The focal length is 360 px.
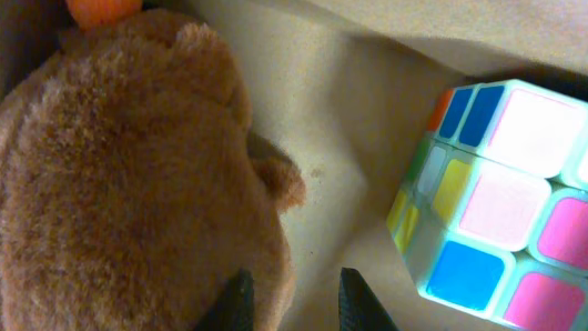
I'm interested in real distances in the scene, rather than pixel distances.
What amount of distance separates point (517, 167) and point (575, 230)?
0.067 ft

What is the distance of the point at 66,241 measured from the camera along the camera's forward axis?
84 mm

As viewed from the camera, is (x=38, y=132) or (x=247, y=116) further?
(x=247, y=116)

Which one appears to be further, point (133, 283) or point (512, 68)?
point (512, 68)

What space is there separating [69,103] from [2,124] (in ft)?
0.06

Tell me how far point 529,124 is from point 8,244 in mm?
124

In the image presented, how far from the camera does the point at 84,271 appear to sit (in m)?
0.08

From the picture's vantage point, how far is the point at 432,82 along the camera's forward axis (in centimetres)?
13.4

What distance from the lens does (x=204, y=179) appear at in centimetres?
9.8

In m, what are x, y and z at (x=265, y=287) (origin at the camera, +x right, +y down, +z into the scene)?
(-0.008, 0.035, 0.104)

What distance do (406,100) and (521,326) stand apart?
8.0 centimetres

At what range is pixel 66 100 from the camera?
0.09 meters

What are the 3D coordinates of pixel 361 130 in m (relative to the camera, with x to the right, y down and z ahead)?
(0.026, -0.014, 0.140)

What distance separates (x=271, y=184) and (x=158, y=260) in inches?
2.19

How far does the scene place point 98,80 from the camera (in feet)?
0.29

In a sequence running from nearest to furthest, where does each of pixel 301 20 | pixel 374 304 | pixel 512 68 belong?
pixel 374 304, pixel 512 68, pixel 301 20

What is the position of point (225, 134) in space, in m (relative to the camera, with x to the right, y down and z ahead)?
(-0.020, -0.009, 0.104)

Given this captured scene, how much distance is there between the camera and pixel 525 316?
89 millimetres

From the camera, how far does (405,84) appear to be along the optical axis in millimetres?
135

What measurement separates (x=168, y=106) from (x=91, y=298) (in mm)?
50

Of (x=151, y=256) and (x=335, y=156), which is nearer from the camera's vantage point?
(x=151, y=256)

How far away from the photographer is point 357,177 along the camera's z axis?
143mm

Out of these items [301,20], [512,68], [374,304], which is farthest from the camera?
[301,20]
